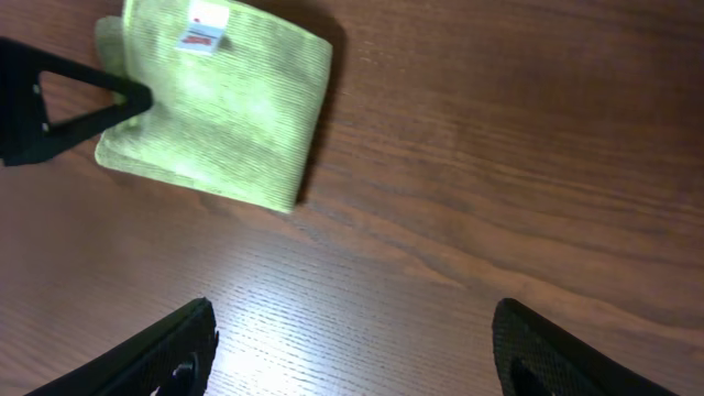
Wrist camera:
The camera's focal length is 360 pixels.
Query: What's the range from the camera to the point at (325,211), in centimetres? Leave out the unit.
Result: 26.2
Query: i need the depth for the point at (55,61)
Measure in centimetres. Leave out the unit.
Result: 19.7
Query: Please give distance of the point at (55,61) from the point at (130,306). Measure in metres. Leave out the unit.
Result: 0.188
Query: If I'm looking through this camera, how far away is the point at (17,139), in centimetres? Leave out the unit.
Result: 19.3
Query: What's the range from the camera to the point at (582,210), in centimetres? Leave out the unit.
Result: 23.1
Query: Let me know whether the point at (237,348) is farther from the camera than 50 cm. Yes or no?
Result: no
